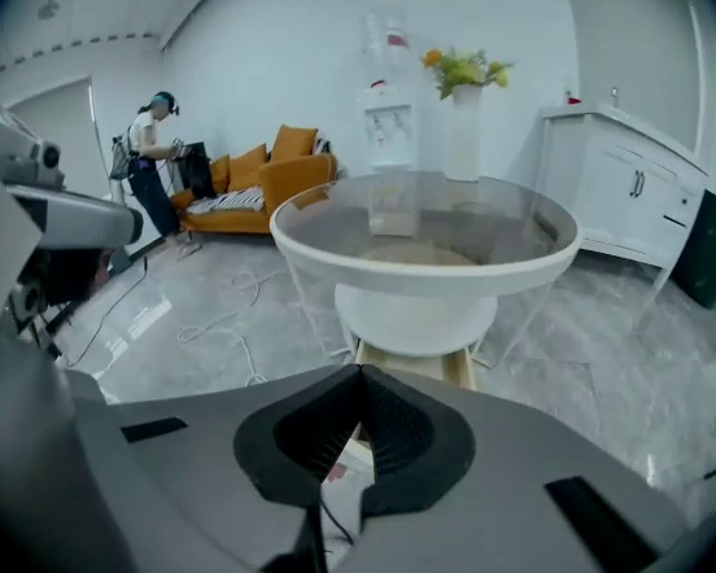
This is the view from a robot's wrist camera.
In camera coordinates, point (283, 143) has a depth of 1.23 m.
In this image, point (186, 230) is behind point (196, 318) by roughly 0.80 m.
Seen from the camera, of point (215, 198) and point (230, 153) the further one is point (230, 153).
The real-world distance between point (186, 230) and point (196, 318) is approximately 1.46 m.
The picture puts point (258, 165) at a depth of 1.36 m.
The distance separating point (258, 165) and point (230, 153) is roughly 0.70 m.
